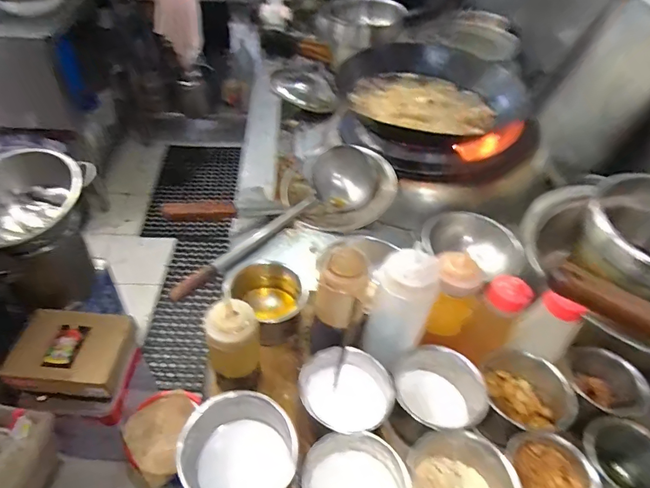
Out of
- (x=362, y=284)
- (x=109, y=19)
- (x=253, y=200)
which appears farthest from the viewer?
(x=109, y=19)

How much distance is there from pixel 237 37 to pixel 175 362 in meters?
1.84

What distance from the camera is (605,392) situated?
2.128ft

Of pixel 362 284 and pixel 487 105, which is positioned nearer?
pixel 362 284

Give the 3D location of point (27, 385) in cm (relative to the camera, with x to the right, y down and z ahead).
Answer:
(-74.0, 35.0, 101.2)

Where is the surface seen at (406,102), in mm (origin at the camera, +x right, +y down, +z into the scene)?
(199, -347, 1106)

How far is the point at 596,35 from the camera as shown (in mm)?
1136

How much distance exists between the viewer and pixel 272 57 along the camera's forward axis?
150.6cm

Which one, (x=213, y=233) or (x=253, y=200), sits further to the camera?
(x=213, y=233)

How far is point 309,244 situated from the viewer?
0.90 metres

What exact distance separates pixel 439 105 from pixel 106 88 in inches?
67.06

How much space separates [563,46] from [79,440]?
1683mm

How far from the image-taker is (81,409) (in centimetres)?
105.0

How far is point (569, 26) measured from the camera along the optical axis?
1236mm

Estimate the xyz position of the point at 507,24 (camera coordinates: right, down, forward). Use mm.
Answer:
(634, -765, 1606)

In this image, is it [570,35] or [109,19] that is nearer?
[570,35]

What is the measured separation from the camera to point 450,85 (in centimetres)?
118.2

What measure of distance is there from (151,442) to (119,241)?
101.0cm

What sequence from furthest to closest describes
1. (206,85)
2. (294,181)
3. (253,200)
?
1. (206,85)
2. (294,181)
3. (253,200)

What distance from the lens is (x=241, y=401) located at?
544 mm

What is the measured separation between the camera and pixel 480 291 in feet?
1.94

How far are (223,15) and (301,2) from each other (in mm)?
543

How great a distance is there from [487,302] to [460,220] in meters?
0.28
